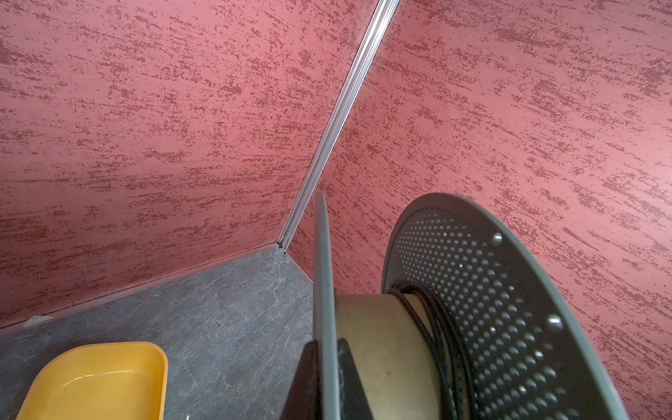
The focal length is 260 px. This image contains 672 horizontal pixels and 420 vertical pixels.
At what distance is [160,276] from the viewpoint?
0.628 m

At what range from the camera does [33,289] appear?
0.429 meters

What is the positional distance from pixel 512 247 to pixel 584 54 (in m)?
0.637

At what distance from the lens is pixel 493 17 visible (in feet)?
1.848

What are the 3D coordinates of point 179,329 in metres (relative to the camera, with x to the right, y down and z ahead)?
(-0.342, 0.243, 0.552)

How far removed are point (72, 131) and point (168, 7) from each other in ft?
0.690

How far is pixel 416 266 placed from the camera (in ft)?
0.504

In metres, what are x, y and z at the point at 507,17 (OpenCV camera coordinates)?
(0.356, -0.376, 0.551)

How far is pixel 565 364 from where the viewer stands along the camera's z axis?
7.2 cm

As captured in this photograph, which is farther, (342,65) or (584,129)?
(342,65)

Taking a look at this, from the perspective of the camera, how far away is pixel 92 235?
447mm

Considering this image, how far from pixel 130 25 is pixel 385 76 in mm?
566

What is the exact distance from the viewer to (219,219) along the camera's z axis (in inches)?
26.13

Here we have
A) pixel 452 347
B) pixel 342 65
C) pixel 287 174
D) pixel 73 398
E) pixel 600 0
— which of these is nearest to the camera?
pixel 452 347

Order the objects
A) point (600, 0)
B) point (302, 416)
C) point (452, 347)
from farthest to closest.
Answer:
point (600, 0)
point (452, 347)
point (302, 416)

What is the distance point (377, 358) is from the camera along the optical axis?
11.0 cm

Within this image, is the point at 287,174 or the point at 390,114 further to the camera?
the point at 287,174

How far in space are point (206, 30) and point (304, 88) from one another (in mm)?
265

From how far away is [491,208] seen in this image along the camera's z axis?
607 millimetres

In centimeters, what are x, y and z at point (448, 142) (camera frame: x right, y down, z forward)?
(27.3, -15.4, 63.9)

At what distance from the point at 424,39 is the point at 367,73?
0.529 ft

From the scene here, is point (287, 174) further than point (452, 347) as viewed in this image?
Yes

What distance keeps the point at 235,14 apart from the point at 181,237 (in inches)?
18.08
